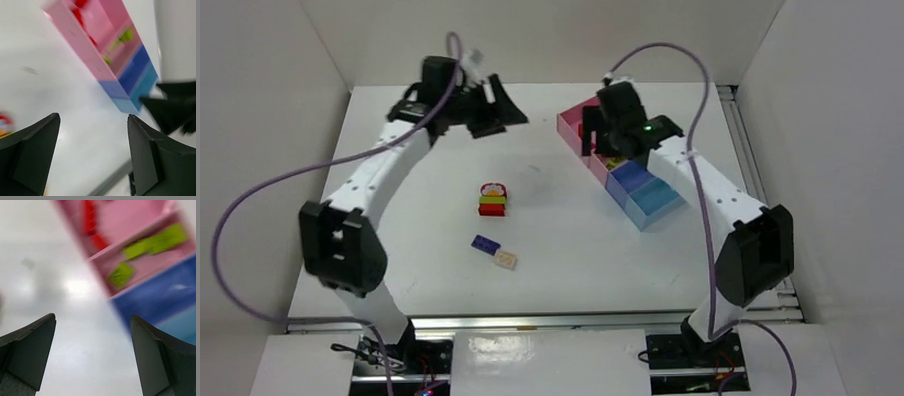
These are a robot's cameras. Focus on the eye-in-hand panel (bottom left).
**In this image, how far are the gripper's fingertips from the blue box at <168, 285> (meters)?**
0.228 m

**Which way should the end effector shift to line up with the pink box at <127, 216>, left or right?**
Right

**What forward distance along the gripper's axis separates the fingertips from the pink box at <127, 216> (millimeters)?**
246 mm

